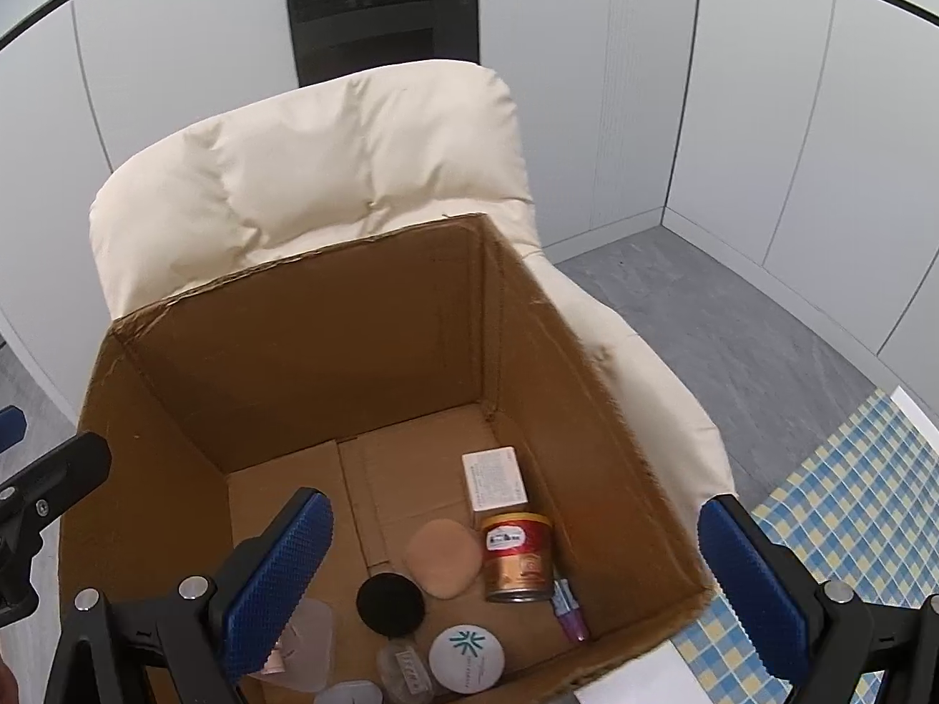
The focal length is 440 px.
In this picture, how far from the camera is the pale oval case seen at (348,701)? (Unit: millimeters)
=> 237
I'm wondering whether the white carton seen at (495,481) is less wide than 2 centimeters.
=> no
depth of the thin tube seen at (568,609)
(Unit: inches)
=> 12.2
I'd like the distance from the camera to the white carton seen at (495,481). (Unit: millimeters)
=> 341
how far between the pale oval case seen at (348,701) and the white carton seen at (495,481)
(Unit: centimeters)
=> 21.4
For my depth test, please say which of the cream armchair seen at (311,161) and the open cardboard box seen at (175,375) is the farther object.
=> cream armchair
